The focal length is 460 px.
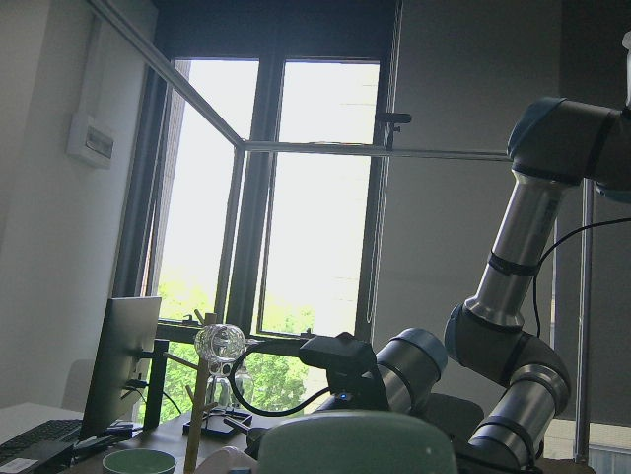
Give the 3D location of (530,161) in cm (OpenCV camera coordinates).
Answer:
(36.7, -13.4, 78.3)

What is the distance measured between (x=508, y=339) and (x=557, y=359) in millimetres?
80

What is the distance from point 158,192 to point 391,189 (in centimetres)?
175.3

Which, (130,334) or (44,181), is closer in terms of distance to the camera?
(130,334)

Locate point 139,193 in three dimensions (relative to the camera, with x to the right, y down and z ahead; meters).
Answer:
(-1.250, -0.330, 3.250)

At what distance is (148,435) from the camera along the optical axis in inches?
46.55

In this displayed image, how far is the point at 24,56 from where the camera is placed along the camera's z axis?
2331 mm

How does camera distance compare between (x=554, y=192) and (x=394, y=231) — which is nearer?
(x=554, y=192)

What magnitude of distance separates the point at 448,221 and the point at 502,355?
1830mm

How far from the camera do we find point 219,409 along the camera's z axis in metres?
1.41

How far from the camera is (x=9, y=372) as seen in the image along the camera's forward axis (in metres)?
2.30

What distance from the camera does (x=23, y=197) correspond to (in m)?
2.31

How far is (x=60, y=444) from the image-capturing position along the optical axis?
113.6 cm

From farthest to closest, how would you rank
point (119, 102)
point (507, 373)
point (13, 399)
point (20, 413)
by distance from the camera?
point (119, 102) > point (13, 399) > point (20, 413) > point (507, 373)

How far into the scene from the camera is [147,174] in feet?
10.79

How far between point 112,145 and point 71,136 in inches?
12.68

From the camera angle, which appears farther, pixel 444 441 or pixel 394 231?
pixel 394 231

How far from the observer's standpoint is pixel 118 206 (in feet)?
10.19

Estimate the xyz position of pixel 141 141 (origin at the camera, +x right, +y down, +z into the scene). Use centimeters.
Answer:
(-124.4, -69.8, 326.9)

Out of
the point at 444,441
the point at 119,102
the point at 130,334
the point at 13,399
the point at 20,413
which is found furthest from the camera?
the point at 119,102

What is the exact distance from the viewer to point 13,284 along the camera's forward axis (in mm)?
2288

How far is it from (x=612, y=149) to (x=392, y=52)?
257.5 centimetres

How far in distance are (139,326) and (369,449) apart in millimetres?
1282
